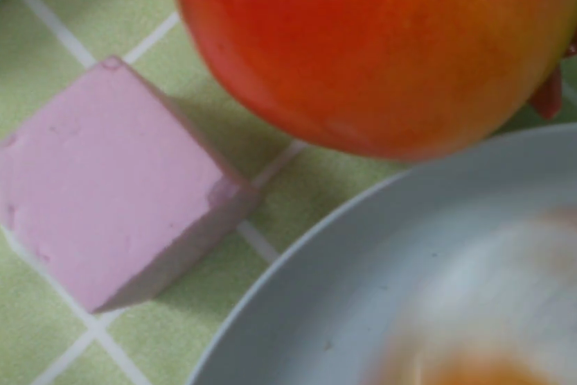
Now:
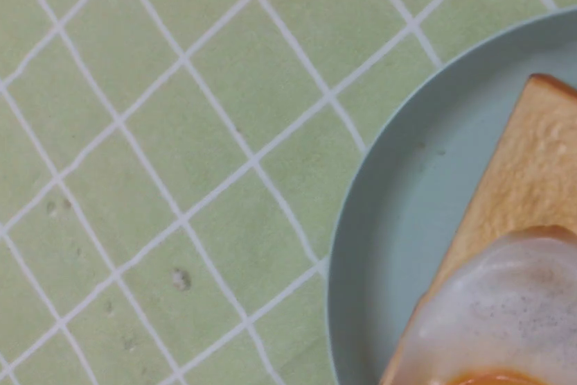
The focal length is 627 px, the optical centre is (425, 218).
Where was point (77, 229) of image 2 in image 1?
out of view
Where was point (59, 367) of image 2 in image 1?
out of view
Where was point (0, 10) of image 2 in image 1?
out of view
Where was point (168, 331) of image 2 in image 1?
out of view
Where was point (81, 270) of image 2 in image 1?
out of view
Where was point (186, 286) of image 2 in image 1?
out of view
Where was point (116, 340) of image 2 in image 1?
out of view
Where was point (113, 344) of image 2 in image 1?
out of view
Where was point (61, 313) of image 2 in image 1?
out of view
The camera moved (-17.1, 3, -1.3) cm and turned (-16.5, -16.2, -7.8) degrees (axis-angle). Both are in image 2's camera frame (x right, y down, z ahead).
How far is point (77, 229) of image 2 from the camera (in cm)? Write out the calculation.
In image 1: out of view, so can't triangulate
Depth by eye ≈ 26.2 cm
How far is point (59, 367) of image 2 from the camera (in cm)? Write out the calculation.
In image 1: out of view, so can't triangulate
Depth by eye ≈ 26.9 cm
